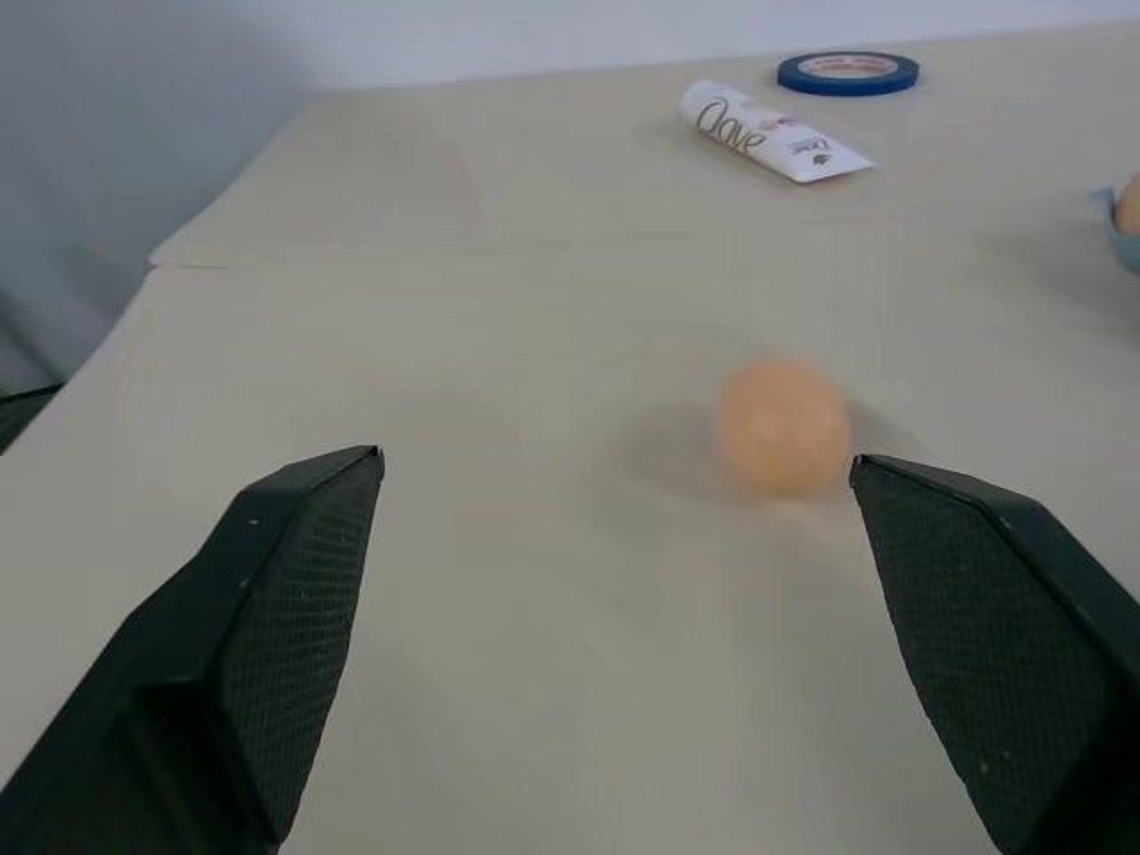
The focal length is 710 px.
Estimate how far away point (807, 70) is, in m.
0.63
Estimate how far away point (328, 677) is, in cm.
8.1
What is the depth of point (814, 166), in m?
0.43
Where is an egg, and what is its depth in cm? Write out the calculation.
Pixel: (781, 428)
Edges: (716, 427), (850, 427)
Apparent span = 850 − 716 = 134 px
True span ≈ 4.0 cm
Distance = focal length × true span / apparent span = 710 × 4.0 / 134 = 21.2 cm
